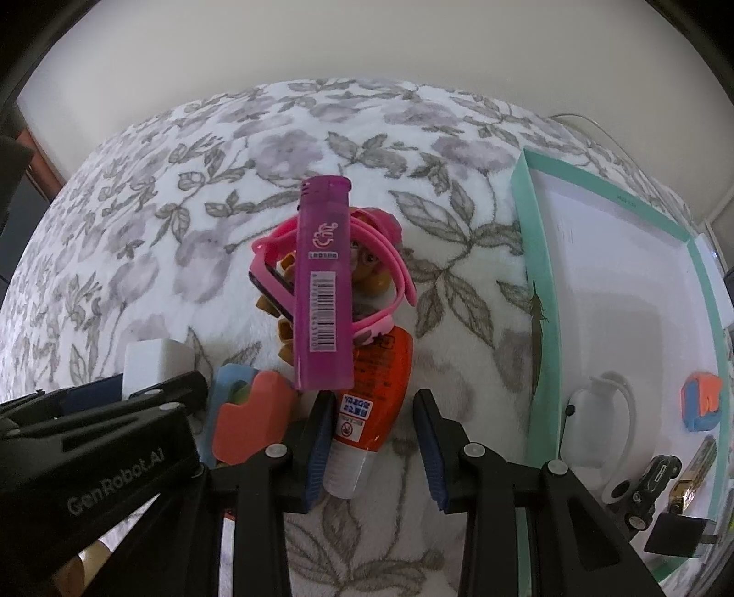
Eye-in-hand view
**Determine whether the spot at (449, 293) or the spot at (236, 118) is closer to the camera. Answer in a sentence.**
The spot at (449, 293) is closer to the camera.

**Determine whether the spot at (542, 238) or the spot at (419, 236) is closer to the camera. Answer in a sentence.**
The spot at (542, 238) is closer to the camera.

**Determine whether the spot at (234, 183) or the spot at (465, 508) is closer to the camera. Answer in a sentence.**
The spot at (465, 508) is closer to the camera.

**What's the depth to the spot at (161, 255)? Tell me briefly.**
Roughly 16.4 cm.

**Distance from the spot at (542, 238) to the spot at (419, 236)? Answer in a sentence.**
It's about 7.0 cm.

